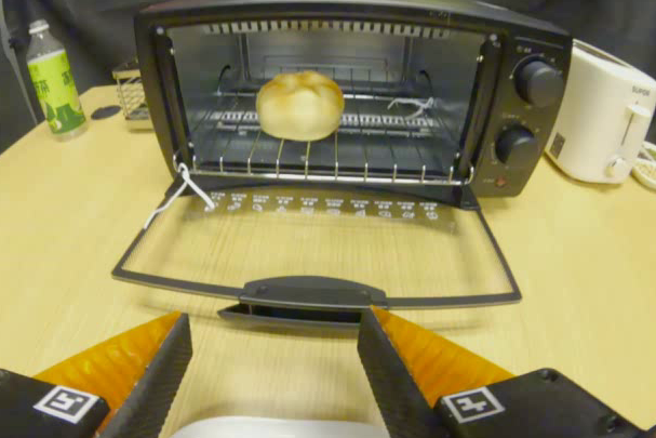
Estimate the distance that separates the round bread roll at [299, 104] and the green-labelled bottle at [55, 80]. (in m)
Answer: 0.368 metres
Judging by the image, how wide do you think the round bread roll at [299, 104] is? (in m)
Answer: 0.072 metres
Depth check: which is nearer the camera, the green-labelled bottle at [55, 80] or the black toaster oven at [507, 100]?
Answer: the black toaster oven
So how far away from us is the round bread roll at [299, 104] in this picture? (in m)
Answer: 0.265 metres
